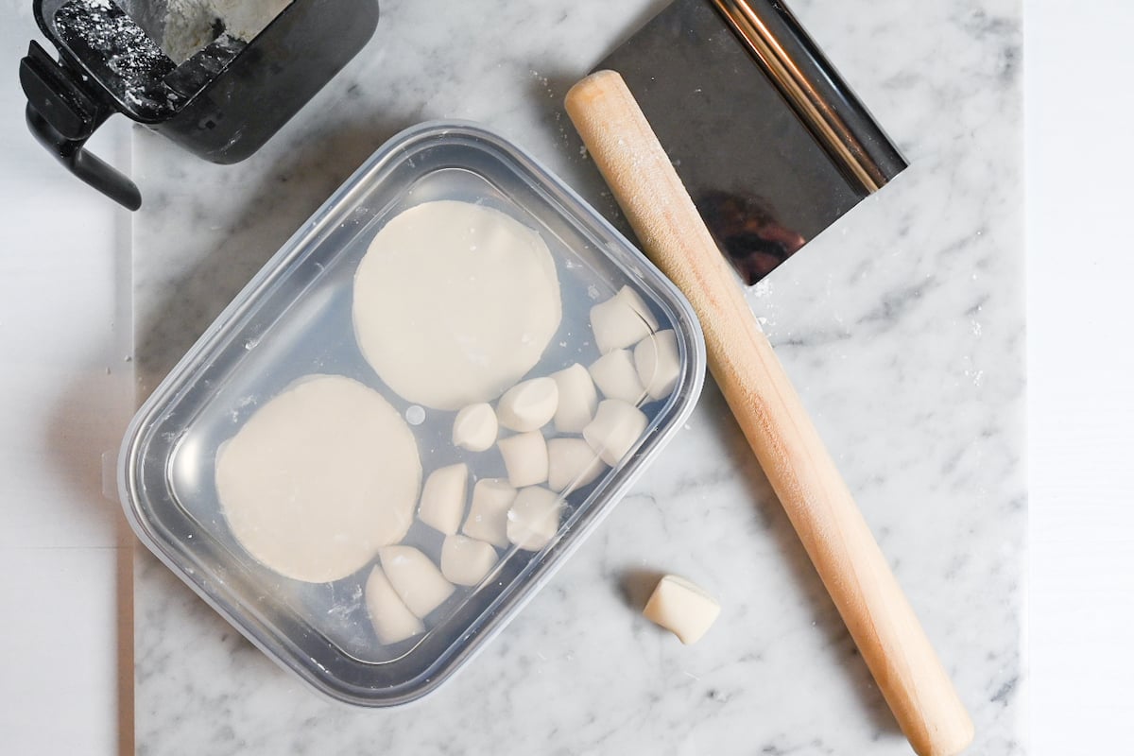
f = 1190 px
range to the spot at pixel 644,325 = 56 centimetres
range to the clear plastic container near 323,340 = 57 centimetres
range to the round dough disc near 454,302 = 55 centimetres
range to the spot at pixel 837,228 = 60 centimetres
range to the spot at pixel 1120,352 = 65 centimetres
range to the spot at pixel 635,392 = 55 centimetres
